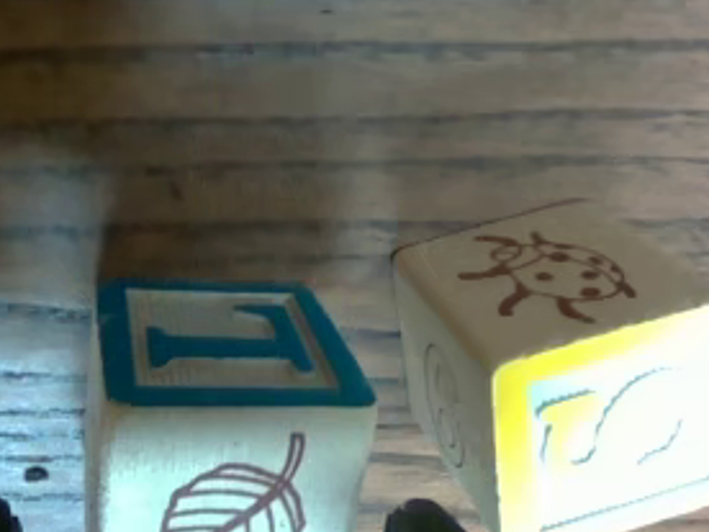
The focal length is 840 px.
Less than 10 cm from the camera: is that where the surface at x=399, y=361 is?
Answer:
nope
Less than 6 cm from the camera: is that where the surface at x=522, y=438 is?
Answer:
nope
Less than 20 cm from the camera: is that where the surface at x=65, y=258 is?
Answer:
yep
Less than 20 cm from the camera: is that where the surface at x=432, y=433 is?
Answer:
yep
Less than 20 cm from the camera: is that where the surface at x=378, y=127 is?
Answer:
yep
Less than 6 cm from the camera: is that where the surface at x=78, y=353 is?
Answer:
nope
